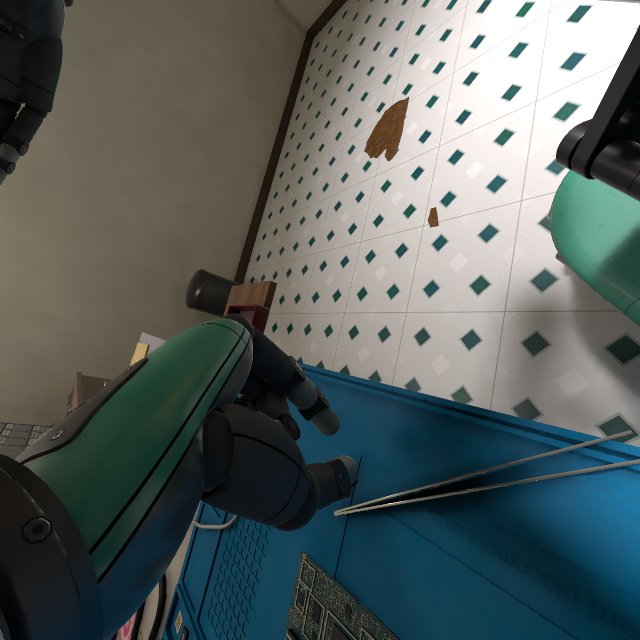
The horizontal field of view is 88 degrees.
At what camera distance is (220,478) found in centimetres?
9.1

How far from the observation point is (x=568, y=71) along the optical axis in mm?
921

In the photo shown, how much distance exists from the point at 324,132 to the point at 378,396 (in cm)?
217.4

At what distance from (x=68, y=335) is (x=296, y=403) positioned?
212.4 cm

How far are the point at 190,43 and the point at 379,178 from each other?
1726 millimetres

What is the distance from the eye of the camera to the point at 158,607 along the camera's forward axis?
0.370 m

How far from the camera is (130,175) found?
1.961 metres

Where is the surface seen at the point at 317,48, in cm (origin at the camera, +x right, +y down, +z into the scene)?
(-1.9, -207.9, 254.5)

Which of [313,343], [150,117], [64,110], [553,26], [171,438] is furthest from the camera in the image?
[150,117]

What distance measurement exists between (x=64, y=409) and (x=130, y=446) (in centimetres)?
202.5

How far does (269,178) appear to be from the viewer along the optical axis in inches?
97.71

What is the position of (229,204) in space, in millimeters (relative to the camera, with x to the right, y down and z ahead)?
(-631, -806, 2318)

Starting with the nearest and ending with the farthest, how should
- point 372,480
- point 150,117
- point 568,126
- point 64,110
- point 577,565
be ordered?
point 577,565 < point 372,480 < point 568,126 < point 64,110 < point 150,117

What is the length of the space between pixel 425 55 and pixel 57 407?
8.232ft

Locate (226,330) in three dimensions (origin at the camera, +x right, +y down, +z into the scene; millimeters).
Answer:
(-35, 4, 124)

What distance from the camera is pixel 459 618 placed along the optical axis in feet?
0.478

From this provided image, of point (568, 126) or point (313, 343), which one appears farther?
point (313, 343)

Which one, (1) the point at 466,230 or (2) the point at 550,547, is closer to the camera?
(2) the point at 550,547

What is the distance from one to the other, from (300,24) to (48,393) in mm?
3113

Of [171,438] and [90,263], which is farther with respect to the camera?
[90,263]

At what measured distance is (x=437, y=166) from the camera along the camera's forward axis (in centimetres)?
120.9

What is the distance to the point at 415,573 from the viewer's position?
0.166m

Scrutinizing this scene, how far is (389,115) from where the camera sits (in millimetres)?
1542
